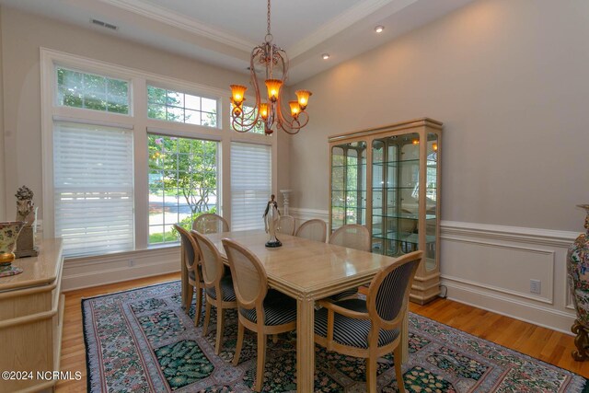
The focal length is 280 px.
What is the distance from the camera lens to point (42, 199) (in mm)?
3268

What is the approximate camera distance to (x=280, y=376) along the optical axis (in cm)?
186

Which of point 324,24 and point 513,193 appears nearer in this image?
point 513,193

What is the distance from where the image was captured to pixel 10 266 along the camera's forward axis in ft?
5.81

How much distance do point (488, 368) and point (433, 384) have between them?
50 cm

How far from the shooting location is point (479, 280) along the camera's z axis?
298cm

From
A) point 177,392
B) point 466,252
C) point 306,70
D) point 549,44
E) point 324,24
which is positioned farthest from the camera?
point 306,70

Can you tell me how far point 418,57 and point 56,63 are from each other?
4414 millimetres

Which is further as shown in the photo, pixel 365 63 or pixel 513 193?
pixel 365 63

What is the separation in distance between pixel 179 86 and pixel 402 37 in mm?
3229

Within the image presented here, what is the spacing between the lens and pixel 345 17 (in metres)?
3.60

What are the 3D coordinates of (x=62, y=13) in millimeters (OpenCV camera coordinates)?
(-2654, -2092, 3184)

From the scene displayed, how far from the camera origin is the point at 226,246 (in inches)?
70.9

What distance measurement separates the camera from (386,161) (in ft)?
11.7

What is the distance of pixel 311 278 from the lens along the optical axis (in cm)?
167

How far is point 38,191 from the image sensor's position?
10.6 ft

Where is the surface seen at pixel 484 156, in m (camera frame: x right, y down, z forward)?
(2.00, -0.42, 2.93)

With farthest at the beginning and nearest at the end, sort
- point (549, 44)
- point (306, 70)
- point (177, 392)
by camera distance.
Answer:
1. point (306, 70)
2. point (549, 44)
3. point (177, 392)

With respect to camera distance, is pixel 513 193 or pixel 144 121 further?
pixel 144 121

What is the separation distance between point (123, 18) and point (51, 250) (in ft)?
9.06

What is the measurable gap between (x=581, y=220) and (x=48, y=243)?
4847 millimetres

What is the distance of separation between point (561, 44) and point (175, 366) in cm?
412

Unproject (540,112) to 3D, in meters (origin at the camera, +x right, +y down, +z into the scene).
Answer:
(2.28, -0.77, 2.58)
